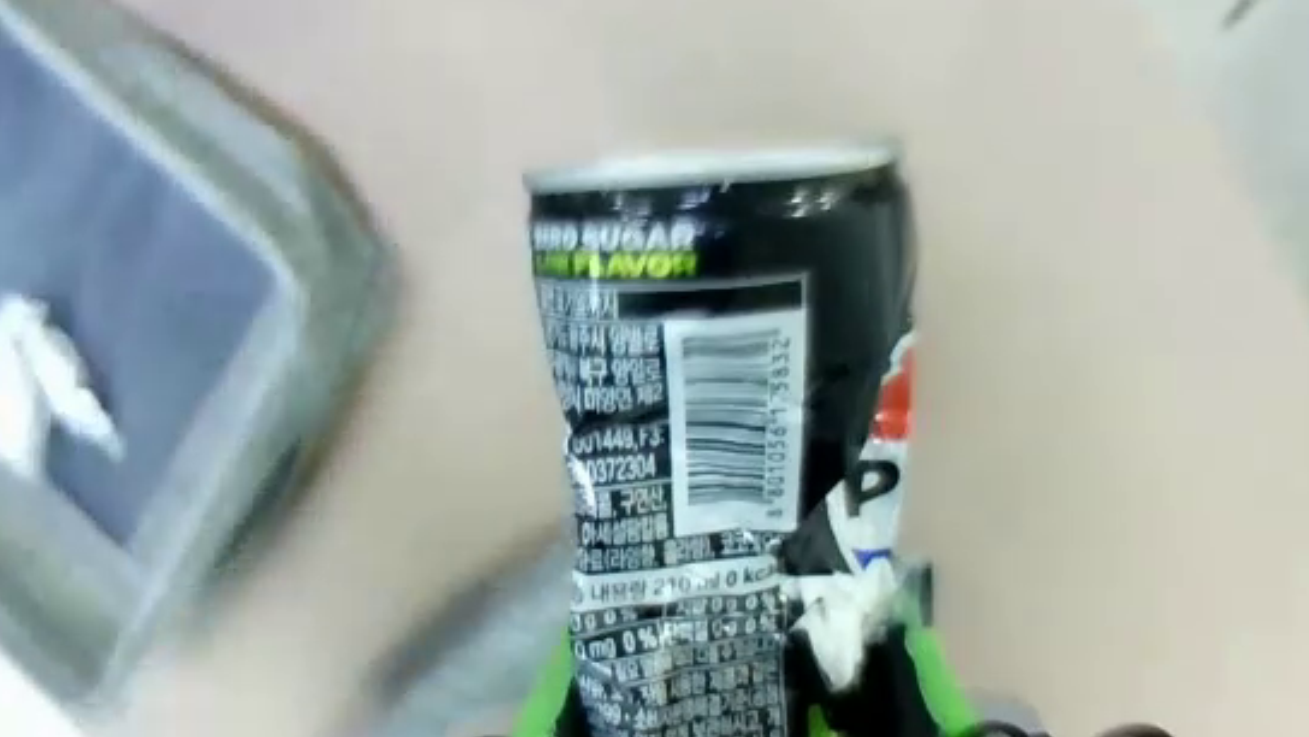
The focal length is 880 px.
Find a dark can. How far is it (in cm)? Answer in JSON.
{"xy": [727, 292], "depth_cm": 10.1}
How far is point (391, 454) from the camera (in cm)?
32.2
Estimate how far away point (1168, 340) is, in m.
0.31
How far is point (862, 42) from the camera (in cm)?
28.5
